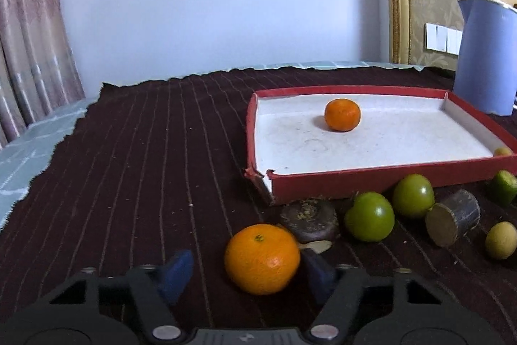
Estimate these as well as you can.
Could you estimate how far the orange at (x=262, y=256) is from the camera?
13.7 cm
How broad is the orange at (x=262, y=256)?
4.1 cm
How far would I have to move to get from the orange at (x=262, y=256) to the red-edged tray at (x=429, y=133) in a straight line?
28.3 cm
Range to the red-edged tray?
27.7 cm
